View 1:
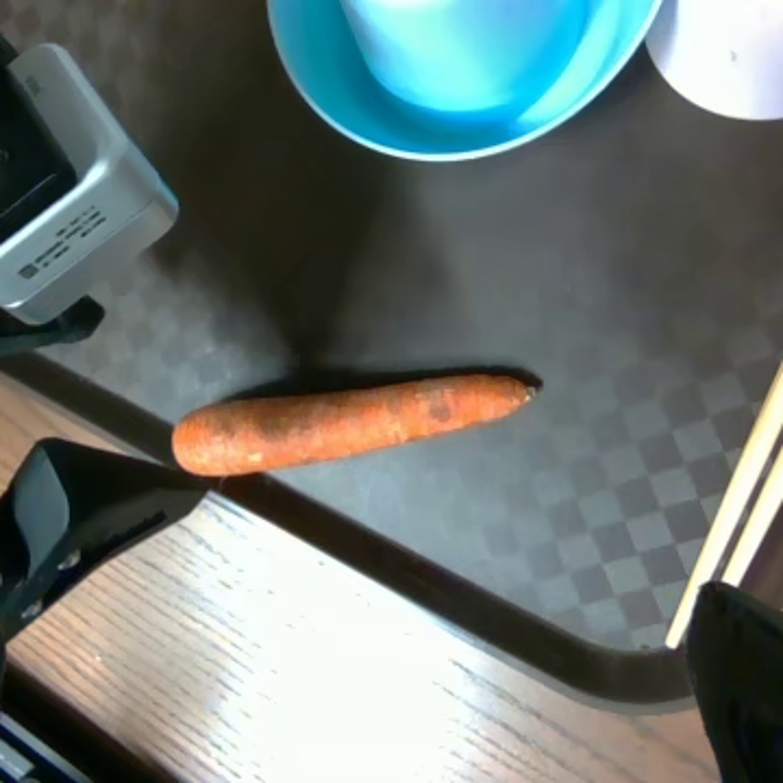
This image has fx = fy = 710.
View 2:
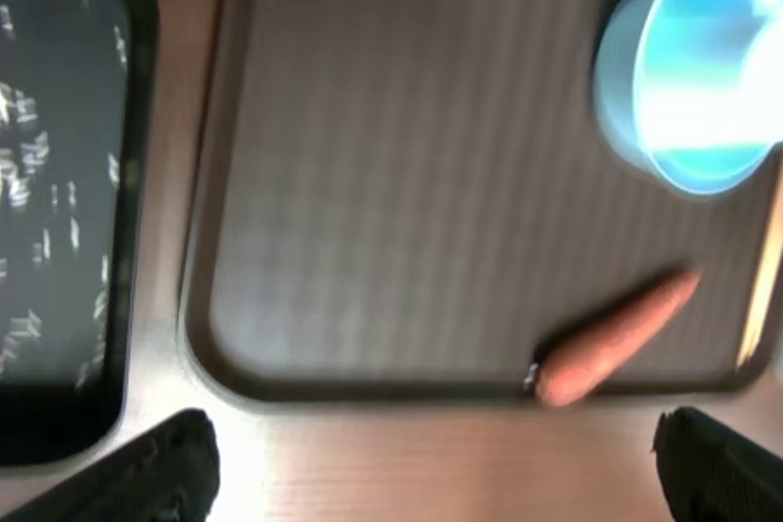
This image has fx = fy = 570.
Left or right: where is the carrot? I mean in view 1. left
